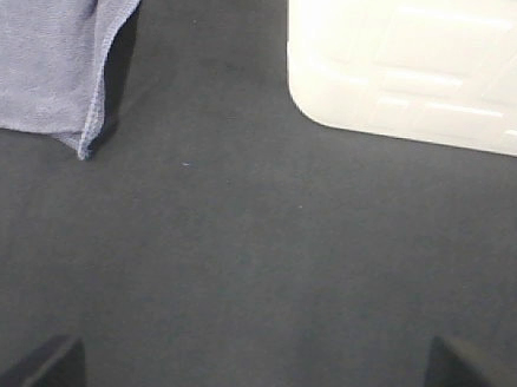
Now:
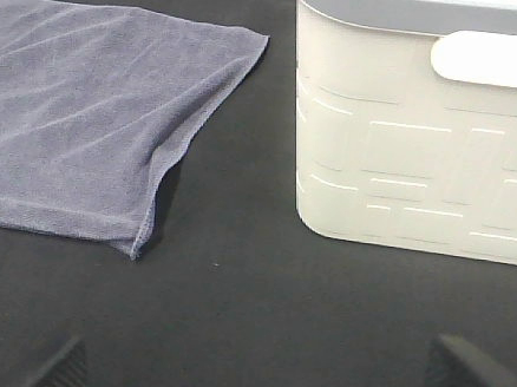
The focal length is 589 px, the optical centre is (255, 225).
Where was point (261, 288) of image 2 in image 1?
[242, 196]
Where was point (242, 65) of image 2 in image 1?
out of view
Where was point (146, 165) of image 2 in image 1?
[91, 18]
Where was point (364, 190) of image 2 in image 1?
[376, 83]
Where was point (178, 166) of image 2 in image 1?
[134, 19]
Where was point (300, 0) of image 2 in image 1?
out of view
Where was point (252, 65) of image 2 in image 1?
out of view
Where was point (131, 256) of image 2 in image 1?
[80, 155]
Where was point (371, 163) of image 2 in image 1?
[389, 56]
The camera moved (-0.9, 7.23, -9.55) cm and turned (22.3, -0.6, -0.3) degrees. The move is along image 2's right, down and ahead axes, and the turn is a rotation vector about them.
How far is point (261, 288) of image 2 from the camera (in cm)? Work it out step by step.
Same point in image 1: (242, 196)
Lens distortion: small
Without the rotation = (242, 196) rotated by (-22.3, 0.6, 0.3) degrees = (247, 433)
Parallax in y = 433 - 288 = 145 px
Pixels from centre = 433 - 225 = 208 px
Depth = (focal length * move down - pixels from centre * move ahead) / parallax = (589 * 7.23 - 208 * (-9.55)) / 145 = (4258.47 - (-1986.4)) / 145 = 6244.87 / 145 = 43.1 cm
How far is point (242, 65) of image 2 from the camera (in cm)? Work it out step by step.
Same point in image 1: out of view, so can't triangulate
Estimated depth ~ 59.8 cm
